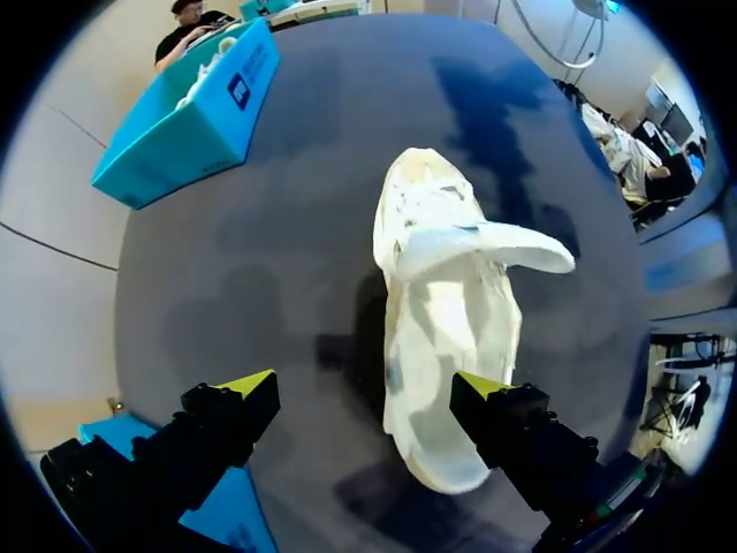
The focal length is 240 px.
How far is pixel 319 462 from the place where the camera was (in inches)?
8.28

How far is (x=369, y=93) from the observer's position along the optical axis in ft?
0.982

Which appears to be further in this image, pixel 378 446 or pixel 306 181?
pixel 306 181

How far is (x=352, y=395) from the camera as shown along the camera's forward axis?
0.223 meters

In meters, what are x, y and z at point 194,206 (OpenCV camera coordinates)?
(-0.263, -0.115, 0.291)

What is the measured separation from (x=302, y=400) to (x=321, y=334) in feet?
0.244

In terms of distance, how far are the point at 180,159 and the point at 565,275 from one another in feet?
1.758

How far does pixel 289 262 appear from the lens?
25.6 centimetres

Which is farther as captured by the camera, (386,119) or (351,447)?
(386,119)

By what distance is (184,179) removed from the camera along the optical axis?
286 mm

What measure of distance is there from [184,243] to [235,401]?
322 millimetres

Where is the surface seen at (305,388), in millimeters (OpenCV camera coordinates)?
(-62, 110, 228)

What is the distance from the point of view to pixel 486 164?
10.13 inches

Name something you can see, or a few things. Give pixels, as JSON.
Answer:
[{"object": "shoe", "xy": [443, 346]}]

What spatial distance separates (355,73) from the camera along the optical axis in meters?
0.317

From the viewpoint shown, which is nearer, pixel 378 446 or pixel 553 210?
pixel 378 446

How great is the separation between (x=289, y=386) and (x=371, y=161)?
27.3 cm

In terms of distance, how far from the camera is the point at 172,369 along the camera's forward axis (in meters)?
0.246
